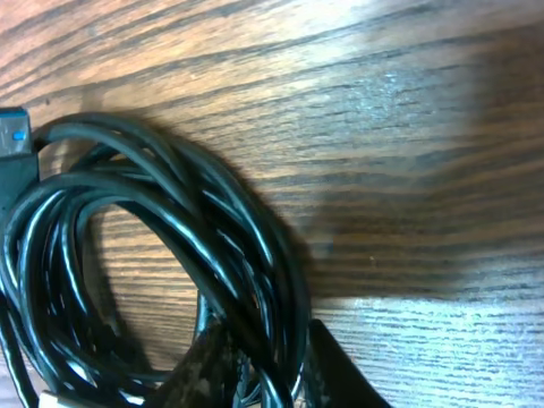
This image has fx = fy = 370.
the surface at (306,146) → the surface at (25,102) length: 10 cm
the surface at (332,39) → the surface at (99,230) length: 11 cm
the surface at (460,385) → the surface at (311,294) length: 5 cm
depth to the surface at (460,385): 10 cm
the surface at (306,146) camera range: 9 cm
the surface at (311,294) depth (from camera): 11 cm
